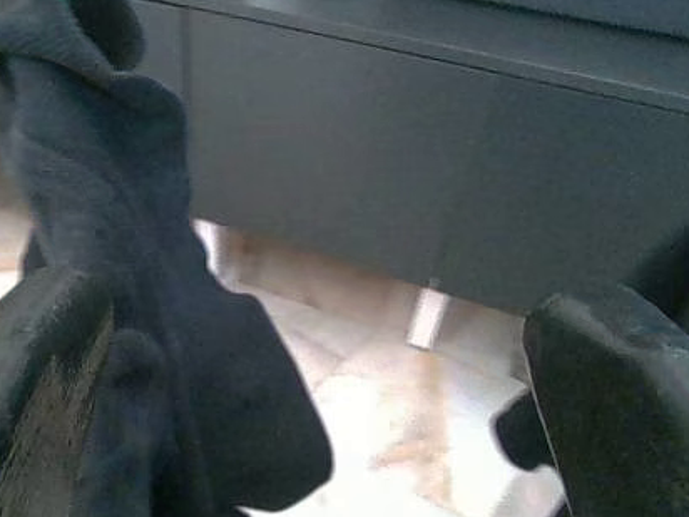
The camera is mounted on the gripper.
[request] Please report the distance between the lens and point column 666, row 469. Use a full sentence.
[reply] The estimated depth of point column 666, row 469 from the camera is 0.069 meters.
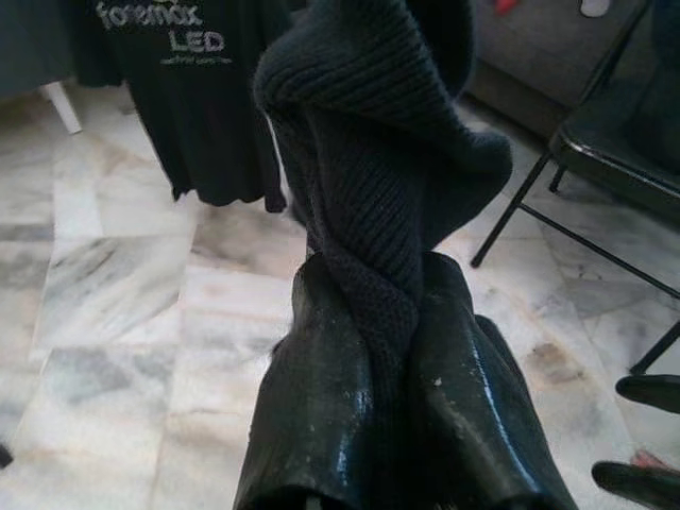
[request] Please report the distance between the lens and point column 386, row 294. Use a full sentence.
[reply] The estimated depth of point column 386, row 294 from the camera is 0.063 meters.
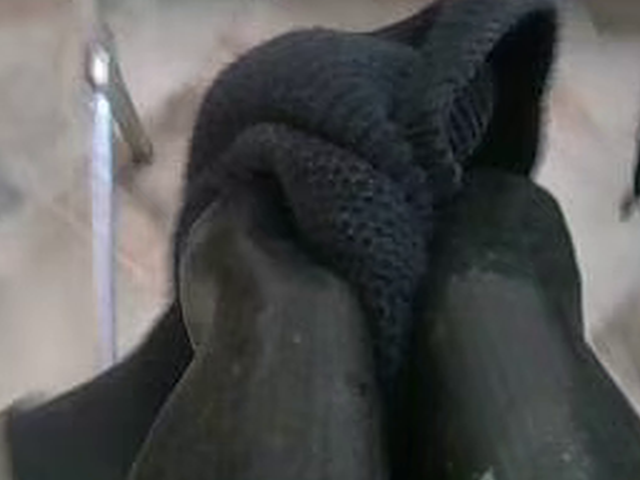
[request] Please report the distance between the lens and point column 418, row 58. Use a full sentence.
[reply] The estimated depth of point column 418, row 58 from the camera is 0.090 meters.
